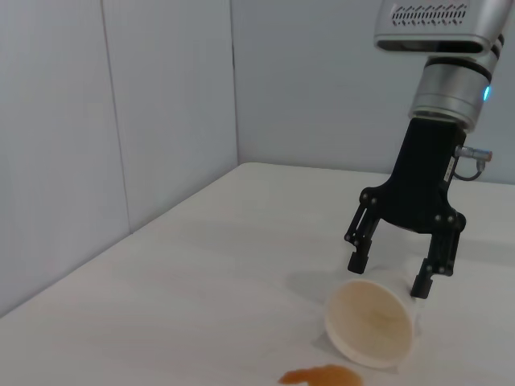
the white paper cup at (371, 311) width across	7.4 cm.
depth at the white paper cup at (371, 311)	41.4 cm.
depth to the small orange translucent liquid blot at (331, 373)	39.6 cm.
